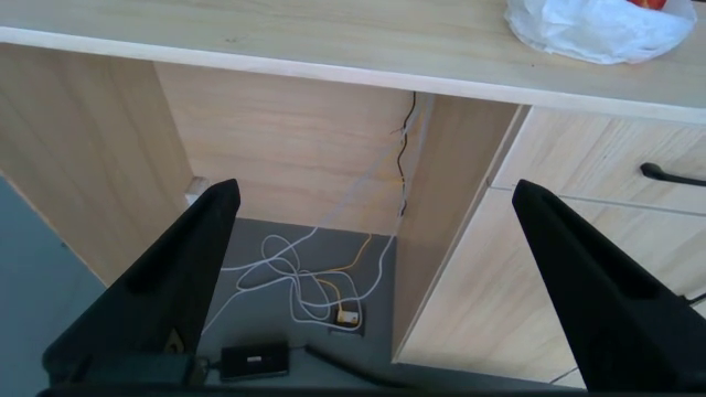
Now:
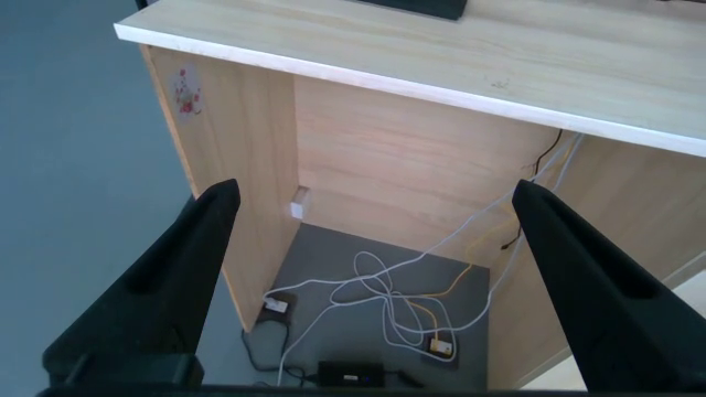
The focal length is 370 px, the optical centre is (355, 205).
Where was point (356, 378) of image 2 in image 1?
[260, 359]
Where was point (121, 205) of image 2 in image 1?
[16, 216]
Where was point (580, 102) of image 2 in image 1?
[299, 46]
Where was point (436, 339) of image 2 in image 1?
[341, 310]
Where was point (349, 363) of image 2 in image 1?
[253, 345]
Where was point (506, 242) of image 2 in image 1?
[401, 208]
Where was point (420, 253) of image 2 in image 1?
[329, 230]
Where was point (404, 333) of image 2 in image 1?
[311, 309]
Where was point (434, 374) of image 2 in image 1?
[339, 344]
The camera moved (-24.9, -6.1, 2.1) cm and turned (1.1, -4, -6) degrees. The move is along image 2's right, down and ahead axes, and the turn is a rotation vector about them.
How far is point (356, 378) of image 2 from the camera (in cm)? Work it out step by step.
Match in image 1: (260, 359)
Lens distortion: small
Corrected for the turn = (260, 359) rotated by (-1.1, 4, 6) degrees = (271, 355)
Shift in x = 271 - 356 = -85 px
Pixels from centre = 271 - 355 = -84 px
Depth = (focal length * move right - pixels from centre * move ahead) / shift = (370 * (-24.9) - (-84) * 2.1) / (-85) = (-9213 - (-176.4)) / (-85) = -9036.6 / (-85) = 106.3 cm
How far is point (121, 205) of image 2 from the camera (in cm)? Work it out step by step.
Match in image 1: (16, 216)
Lens distortion: small
Corrected for the turn = (16, 216) rotated by (-1.1, 4, 6) degrees = (61, 190)
Shift in x = 61 - 121 = -60 px
Pixels from centre = 61 - 355 = -294 px
Depth = (focal length * move right - pixels from centre * move ahead) / shift = (370 * (-24.9) - (-294) * 2.1) / (-60) = (-9213 - (-617.4)) / (-60) = -8595.6 / (-60) = 143.3 cm
